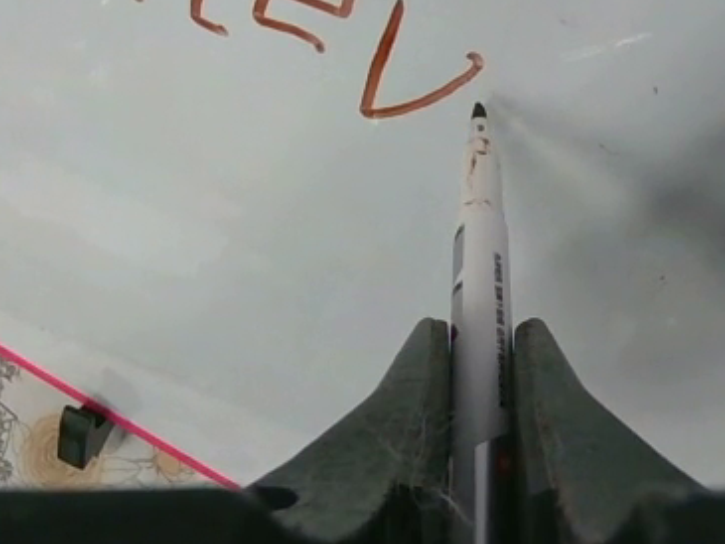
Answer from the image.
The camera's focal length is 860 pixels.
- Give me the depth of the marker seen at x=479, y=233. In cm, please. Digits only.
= 15.0
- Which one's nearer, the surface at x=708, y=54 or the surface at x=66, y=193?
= surface at x=708, y=54
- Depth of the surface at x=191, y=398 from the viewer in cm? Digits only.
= 34.5
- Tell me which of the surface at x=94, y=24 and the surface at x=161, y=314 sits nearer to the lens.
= surface at x=94, y=24
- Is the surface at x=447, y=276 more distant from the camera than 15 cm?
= Yes
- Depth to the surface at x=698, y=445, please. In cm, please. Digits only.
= 21.6
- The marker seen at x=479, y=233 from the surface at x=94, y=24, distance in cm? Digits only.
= 14.0
